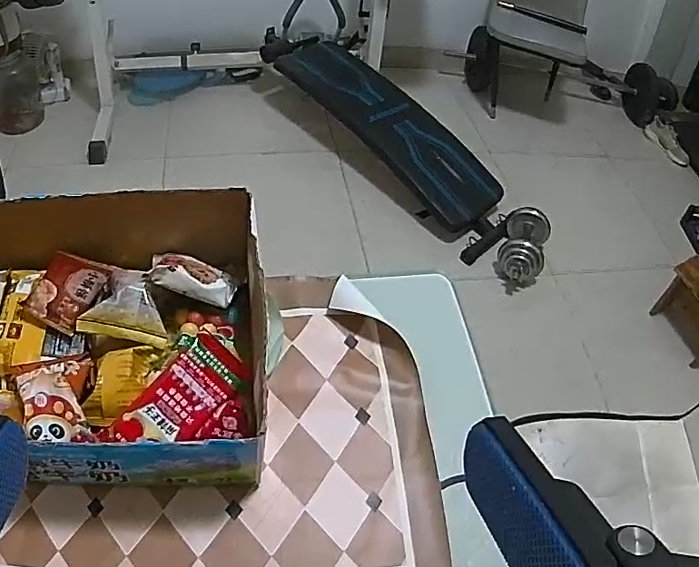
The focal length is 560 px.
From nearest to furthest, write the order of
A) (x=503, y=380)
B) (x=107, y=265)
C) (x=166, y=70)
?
1. (x=107, y=265)
2. (x=503, y=380)
3. (x=166, y=70)

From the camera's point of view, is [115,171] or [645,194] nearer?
[115,171]

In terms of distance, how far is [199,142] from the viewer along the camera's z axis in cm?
182.8

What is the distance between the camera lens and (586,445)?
0.813 metres

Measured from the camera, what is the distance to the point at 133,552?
392mm

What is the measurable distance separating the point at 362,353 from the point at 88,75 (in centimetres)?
198.1

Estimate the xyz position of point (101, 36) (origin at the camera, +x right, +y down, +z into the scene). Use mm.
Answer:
(-809, -839, 1624)

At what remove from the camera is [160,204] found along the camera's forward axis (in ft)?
1.636

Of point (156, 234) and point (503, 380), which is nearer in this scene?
point (156, 234)

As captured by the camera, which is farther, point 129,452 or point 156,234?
point 156,234

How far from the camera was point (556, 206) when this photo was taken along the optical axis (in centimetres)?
186.5

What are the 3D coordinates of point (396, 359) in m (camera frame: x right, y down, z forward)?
(0.046, 0.074, 0.543)

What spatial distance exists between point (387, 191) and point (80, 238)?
135.0 centimetres

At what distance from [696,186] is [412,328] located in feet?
7.216

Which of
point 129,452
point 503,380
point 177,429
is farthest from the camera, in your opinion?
point 503,380

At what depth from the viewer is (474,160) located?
175.1cm

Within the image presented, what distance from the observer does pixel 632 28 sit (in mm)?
2260

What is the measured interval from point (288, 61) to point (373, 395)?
157.8cm

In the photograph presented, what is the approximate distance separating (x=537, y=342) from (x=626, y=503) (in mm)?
747

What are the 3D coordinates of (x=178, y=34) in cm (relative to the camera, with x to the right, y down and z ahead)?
(-62.7, -95.7, 192.7)

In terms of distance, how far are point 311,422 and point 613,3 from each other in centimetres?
249.9

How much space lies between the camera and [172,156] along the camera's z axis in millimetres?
1765

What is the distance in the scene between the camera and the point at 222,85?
2.069 meters
